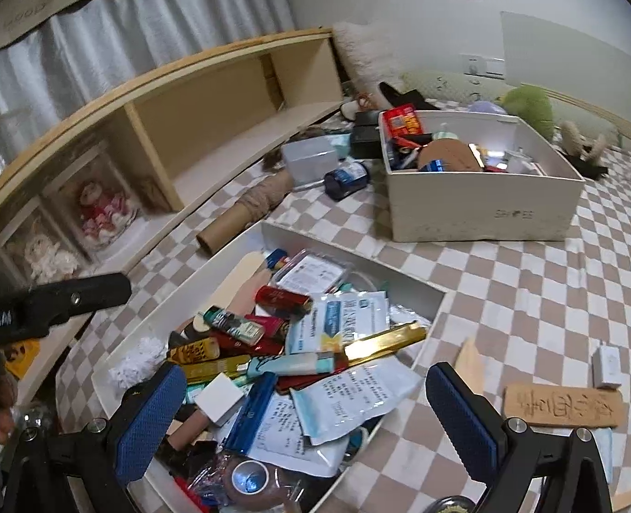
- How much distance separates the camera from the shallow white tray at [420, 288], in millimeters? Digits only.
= 280
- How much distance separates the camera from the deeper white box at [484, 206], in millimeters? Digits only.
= 328
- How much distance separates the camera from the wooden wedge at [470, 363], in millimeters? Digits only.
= 227
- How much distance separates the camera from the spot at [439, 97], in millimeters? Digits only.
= 839
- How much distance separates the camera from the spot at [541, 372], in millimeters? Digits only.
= 208
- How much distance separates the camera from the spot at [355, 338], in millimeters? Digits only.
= 247
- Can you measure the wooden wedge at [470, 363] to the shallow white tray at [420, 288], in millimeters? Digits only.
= 93
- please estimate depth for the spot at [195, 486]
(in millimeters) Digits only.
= 156
